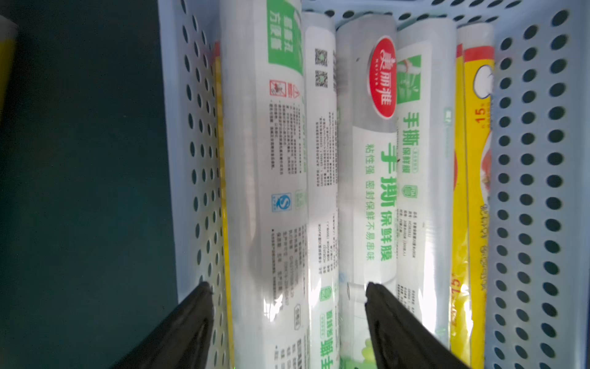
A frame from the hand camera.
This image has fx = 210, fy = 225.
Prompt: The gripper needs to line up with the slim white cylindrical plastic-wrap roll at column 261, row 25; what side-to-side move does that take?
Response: Left: 1.5 centimeters.

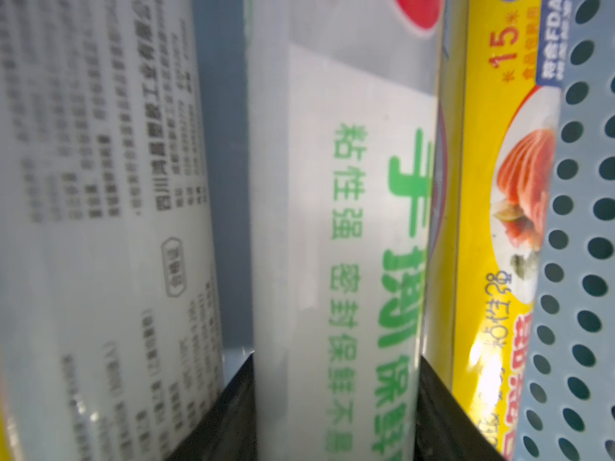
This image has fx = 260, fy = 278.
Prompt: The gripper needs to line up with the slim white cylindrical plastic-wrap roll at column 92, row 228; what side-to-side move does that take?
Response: Left: 4.9 centimeters.

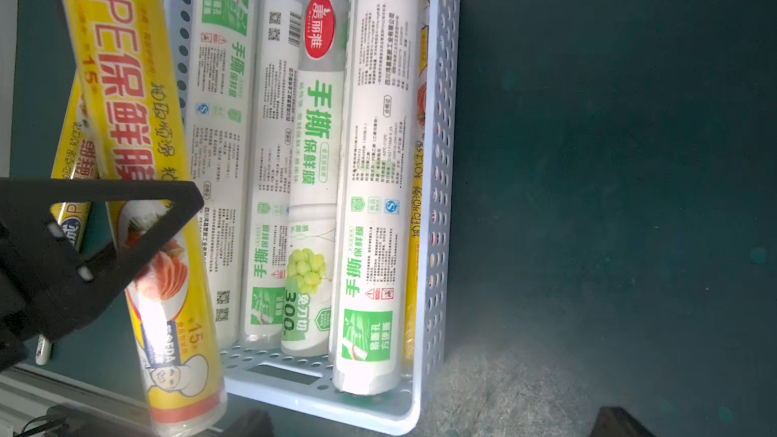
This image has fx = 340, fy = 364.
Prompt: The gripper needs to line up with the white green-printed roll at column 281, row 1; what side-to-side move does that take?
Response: Left: 12.6 centimeters.

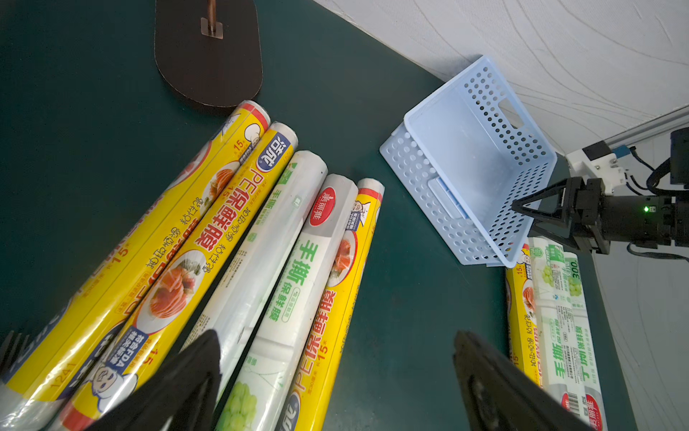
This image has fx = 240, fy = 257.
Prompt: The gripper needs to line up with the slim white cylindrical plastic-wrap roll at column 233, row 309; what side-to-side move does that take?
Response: Left: 9.3 centimeters.

